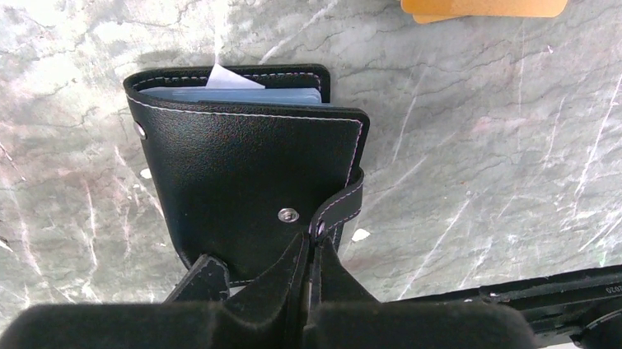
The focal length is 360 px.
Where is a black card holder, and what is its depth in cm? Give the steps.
Location: (249, 160)
Edge pixels: (156, 188), (368, 122)
Apparent span = sqrt((368 - 156)^2 + (188 - 122)^2) = 222 px
Physical span: about 8.6 cm
Distance from the camera = focal length * physical span / apparent span = 360 * 8.6 / 222 = 13.9 cm
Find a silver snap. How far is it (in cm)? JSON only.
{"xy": [287, 214], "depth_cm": 15.5}
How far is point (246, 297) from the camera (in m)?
0.08
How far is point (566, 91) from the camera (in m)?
0.15
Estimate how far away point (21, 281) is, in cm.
18.9
